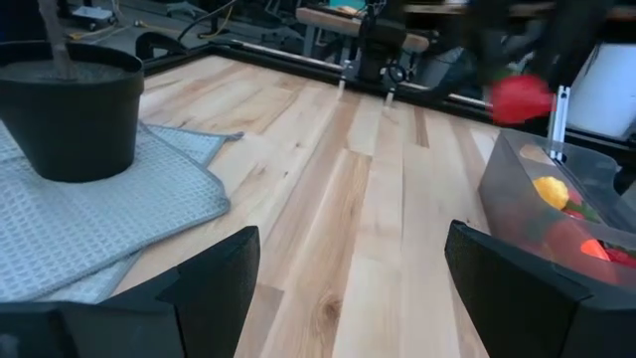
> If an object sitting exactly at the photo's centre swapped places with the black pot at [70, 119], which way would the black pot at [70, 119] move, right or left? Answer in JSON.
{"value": "right"}
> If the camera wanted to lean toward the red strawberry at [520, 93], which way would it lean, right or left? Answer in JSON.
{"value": "right"}
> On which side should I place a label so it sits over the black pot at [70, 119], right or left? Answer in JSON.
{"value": "left"}
